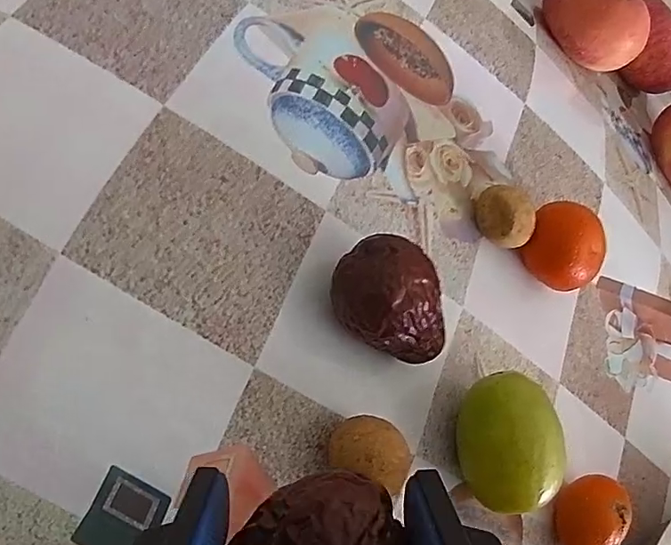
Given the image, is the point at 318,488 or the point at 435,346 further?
the point at 435,346

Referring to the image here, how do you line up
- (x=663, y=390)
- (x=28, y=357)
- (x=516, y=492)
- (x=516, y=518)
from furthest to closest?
(x=663, y=390)
(x=516, y=518)
(x=516, y=492)
(x=28, y=357)

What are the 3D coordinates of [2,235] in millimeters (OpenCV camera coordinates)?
(-90, -13, 129)

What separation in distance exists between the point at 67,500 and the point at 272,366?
7.1 cm

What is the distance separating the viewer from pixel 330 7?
212 millimetres

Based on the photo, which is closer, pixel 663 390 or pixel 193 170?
pixel 193 170

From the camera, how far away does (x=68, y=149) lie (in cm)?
14.5

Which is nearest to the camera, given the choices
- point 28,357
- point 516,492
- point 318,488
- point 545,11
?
point 318,488

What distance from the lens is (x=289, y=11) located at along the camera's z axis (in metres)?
0.20

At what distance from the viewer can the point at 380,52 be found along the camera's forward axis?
0.720 feet

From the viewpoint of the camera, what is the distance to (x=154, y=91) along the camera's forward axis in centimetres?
16.4

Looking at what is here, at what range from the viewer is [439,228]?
8.32 inches

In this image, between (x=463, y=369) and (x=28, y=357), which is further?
(x=463, y=369)

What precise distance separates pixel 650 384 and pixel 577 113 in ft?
0.52

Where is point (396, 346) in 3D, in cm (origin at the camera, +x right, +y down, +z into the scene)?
(1.9, 2.2, 16.5)

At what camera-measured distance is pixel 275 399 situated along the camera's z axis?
15.8 cm

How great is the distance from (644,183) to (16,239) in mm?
344

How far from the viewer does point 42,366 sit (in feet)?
0.41

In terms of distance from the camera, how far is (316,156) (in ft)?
0.62

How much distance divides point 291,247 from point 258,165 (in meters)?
0.03

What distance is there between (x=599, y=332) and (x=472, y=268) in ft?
0.29

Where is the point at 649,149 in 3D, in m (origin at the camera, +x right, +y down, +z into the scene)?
(0.226, -0.094, 0.343)

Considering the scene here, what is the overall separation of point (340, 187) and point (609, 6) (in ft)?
0.73
